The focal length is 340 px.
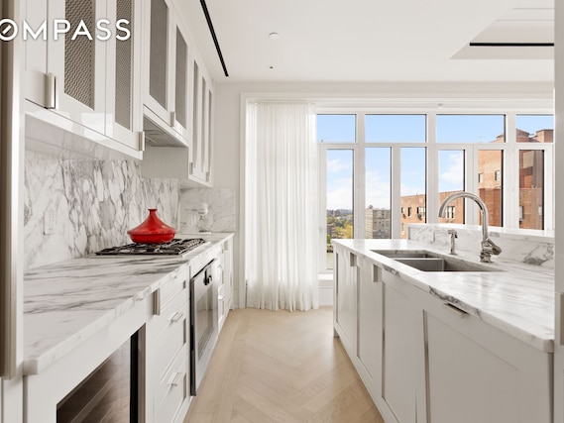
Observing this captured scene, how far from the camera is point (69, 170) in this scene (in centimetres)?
166

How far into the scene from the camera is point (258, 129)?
4.07m

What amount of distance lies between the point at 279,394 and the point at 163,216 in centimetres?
190

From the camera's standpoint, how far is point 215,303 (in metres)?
2.55

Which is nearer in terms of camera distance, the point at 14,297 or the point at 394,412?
the point at 14,297

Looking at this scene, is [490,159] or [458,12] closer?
[458,12]

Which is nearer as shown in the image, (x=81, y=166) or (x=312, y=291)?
(x=81, y=166)

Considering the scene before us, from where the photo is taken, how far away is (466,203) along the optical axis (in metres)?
4.57

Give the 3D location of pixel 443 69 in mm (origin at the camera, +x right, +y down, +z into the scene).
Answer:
(1735, -1526, 3780)

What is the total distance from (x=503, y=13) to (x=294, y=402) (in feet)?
11.1

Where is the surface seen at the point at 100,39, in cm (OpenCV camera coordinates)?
(-66, -63, 123)

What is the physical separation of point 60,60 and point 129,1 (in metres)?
0.70

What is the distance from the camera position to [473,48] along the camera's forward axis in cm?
353

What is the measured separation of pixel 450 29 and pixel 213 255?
269 cm

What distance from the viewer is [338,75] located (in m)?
3.90

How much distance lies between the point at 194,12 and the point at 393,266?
233cm

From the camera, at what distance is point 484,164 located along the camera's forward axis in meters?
4.61

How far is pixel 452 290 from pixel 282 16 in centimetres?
244

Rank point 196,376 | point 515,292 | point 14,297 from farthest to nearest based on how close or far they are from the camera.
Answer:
1. point 196,376
2. point 515,292
3. point 14,297

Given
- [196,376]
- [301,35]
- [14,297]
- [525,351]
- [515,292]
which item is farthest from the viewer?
[301,35]

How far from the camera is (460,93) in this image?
418cm

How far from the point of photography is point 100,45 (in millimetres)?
1238

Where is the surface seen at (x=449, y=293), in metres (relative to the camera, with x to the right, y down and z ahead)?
(0.52, 0.26, 1.10)
